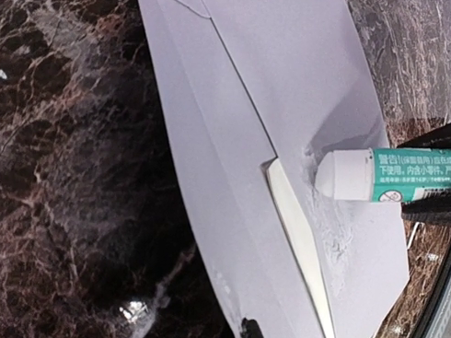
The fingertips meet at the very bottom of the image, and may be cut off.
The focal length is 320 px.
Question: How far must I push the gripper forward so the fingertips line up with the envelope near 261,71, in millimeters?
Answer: The envelope near 261,71 is 59 millimeters ahead.

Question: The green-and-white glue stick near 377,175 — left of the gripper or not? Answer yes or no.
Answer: no

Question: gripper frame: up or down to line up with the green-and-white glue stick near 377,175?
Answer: It's up.

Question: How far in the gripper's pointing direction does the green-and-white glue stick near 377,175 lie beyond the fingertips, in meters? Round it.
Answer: About 0.04 meters along the axis.

